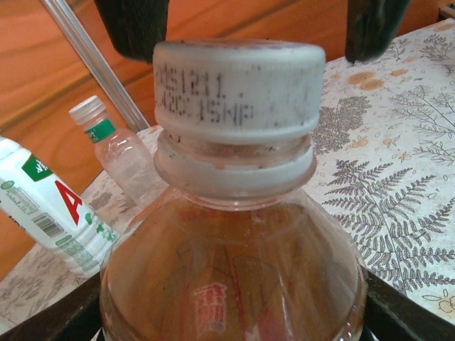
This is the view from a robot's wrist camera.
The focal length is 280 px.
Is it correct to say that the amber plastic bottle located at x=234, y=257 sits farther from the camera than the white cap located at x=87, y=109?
No.
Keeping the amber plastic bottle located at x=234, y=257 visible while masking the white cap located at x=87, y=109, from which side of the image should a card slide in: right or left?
Left.
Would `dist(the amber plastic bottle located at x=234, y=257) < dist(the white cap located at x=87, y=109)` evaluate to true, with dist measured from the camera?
Yes.
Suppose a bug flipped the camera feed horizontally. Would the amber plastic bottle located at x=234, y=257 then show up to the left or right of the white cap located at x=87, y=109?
Left.
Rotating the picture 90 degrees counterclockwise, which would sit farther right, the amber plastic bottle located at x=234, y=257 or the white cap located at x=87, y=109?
The amber plastic bottle.
